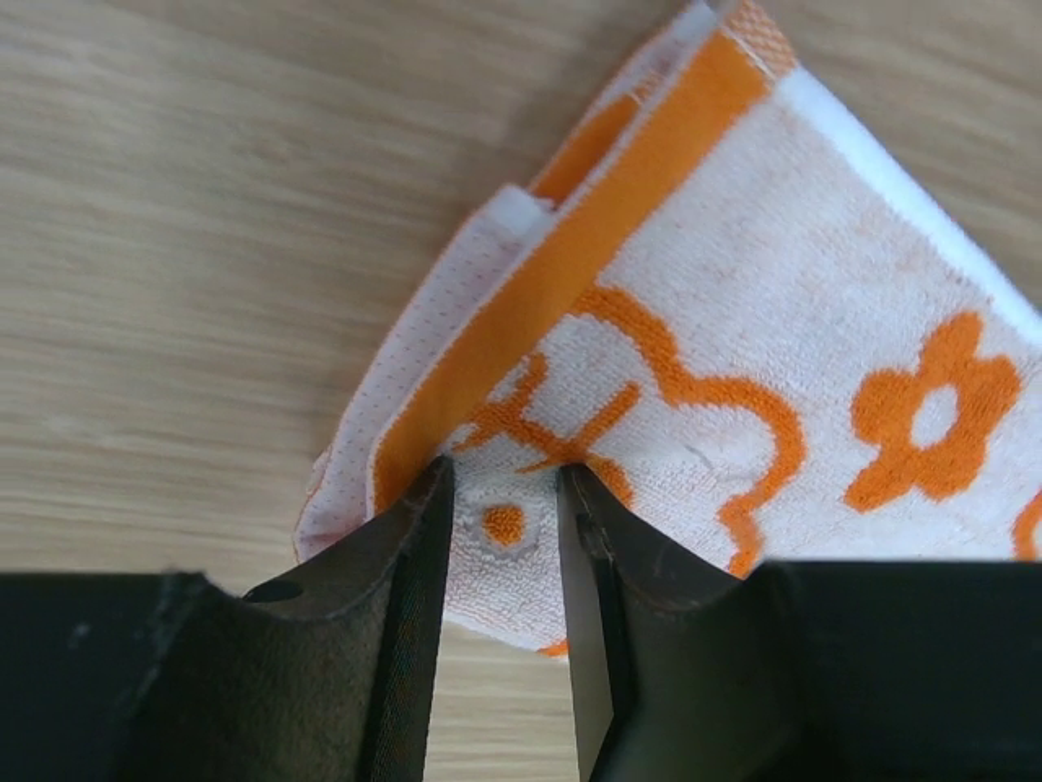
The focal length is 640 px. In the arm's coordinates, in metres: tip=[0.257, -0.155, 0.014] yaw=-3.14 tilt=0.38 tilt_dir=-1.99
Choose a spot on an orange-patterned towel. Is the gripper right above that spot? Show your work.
Orange-patterned towel: pixel (722, 310)
Where the gripper would land: (508, 472)
Gap right in the image ≈ 0.046 m
Gap up in the image ≈ 0.039 m
Image right, in the arm's axes = (cos(yaw), sin(yaw)) = (cos(-3.14), sin(-3.14)) = (-1.000, -0.002)
Image up, in the arm's axes = (-sin(yaw), cos(yaw)) = (0.002, -1.000)
Move = gap right × image right + gap up × image up = 0.046 × (-1.000, -0.002) + 0.039 × (0.002, -1.000) = (-0.046, -0.039) m
Target = tip + move = (0.257, -0.155) + (-0.046, -0.039) = (0.211, -0.194) m
Distance to move = √((-0.046)² + (-0.039)²) = 0.060 m
Lined up (within 0.02 m)? 0.060 ≥ 0.02, so no
